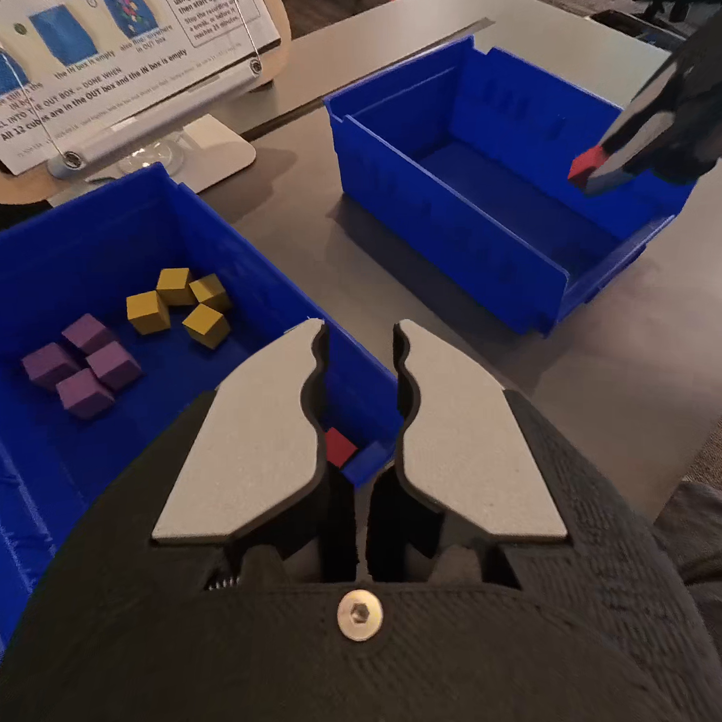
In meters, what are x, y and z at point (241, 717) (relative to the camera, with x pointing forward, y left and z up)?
(0.042, 0.013, -0.038)

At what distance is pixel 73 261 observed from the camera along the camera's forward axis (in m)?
0.31

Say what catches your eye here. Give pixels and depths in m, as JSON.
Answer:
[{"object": "red cube", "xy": [339, 447], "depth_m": 0.278}, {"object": "grey table", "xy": [597, 366], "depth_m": 0.342}, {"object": "stand", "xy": [81, 22], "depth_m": 0.289}]

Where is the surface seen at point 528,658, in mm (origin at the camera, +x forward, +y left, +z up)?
(46, -20, -35)

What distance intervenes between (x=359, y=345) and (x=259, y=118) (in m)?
0.45

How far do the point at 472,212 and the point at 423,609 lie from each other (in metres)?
0.29

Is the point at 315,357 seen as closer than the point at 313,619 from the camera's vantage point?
No

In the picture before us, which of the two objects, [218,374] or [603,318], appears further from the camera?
[603,318]

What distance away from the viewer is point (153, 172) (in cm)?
30.7

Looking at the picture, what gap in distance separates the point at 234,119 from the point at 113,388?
0.40 m

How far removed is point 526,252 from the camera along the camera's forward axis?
0.903 ft

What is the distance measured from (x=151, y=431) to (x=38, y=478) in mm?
72

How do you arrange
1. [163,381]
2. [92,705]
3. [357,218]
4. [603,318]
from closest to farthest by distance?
[92,705] < [163,381] < [603,318] < [357,218]

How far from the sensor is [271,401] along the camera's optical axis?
0.09m

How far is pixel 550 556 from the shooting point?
6.0 cm

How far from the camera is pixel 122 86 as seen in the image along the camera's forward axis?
31.3cm

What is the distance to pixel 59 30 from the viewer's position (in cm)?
28.2

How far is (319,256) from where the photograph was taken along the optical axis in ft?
1.31
